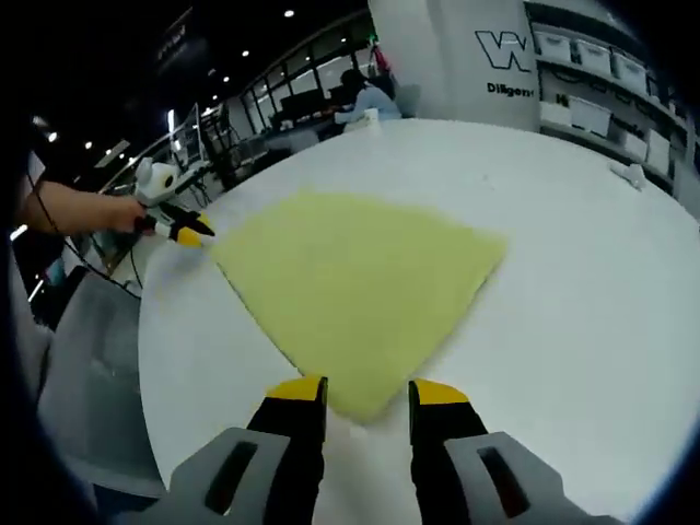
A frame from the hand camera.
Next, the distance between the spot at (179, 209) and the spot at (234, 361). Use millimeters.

316

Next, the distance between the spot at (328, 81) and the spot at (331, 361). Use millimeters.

4610

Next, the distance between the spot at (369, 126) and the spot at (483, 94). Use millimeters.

1780

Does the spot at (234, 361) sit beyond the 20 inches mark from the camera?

No

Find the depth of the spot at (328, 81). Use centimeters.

307.6

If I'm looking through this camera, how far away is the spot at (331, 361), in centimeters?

16.2

